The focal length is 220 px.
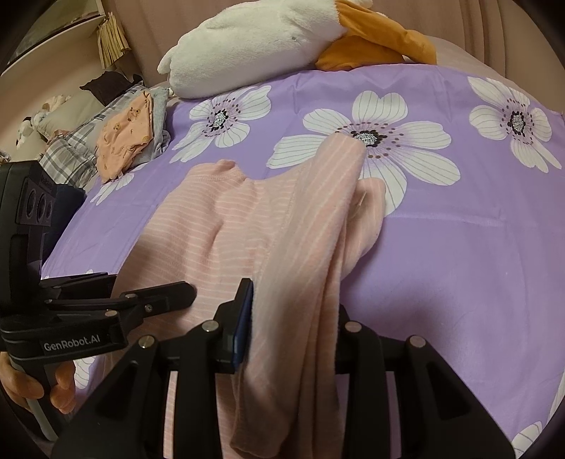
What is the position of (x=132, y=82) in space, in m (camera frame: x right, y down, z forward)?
(-0.985, -0.973, 0.901)

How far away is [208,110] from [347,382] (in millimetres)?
512

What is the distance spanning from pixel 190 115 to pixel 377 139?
0.427m

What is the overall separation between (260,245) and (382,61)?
408mm

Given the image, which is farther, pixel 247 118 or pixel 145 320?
pixel 247 118

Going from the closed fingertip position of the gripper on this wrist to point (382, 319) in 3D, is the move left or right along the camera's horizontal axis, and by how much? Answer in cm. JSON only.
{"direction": "right", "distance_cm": 6.0}

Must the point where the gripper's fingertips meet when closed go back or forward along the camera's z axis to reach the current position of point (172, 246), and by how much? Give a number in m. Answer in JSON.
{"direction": "forward", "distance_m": 0.028}

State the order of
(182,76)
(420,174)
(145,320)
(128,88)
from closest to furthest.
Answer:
1. (145,320)
2. (420,174)
3. (182,76)
4. (128,88)

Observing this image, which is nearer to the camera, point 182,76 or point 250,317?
point 250,317

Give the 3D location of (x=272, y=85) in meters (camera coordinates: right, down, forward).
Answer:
(-0.022, -0.273, 0.341)

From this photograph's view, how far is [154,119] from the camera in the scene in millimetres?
415

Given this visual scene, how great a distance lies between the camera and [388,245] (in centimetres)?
14.7

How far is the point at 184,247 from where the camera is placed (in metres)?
0.160

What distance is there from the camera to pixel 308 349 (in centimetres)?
7.6

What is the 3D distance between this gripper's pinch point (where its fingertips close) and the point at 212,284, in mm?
53

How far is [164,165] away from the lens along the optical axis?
0.371 m

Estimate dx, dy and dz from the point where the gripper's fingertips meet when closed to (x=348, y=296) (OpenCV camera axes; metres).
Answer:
(0.041, 0.006, 0.004)

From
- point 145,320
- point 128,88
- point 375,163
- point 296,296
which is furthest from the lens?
point 128,88

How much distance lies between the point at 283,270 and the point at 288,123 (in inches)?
11.57

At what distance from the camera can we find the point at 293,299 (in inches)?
3.25

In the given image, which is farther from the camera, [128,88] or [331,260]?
[128,88]

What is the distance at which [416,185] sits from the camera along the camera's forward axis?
0.572ft

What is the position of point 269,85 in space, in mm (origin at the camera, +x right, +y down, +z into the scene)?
(-26, -273, 342)

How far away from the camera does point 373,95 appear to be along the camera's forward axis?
27.4 centimetres

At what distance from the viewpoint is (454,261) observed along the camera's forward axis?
121mm

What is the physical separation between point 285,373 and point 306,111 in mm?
360

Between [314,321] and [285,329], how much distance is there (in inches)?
0.48
